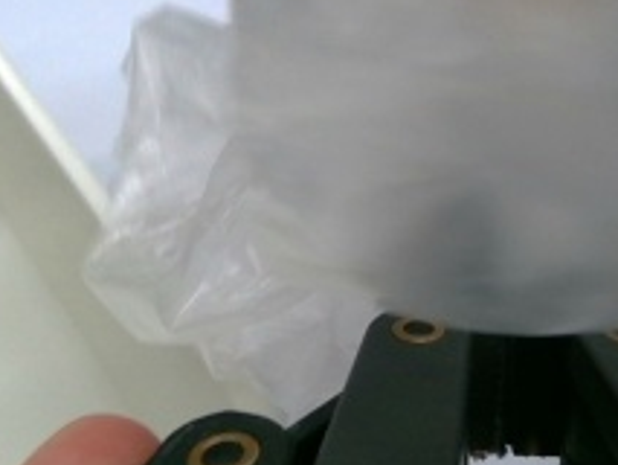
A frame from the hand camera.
camera-to-pixel <117, 129> distance ... 26.7 cm.
pixel <21, 175> distance to camera ... 18.7 cm.
pixel <65, 120>/pixel <541, 414> farther from lens ... Pixel <65, 120>.
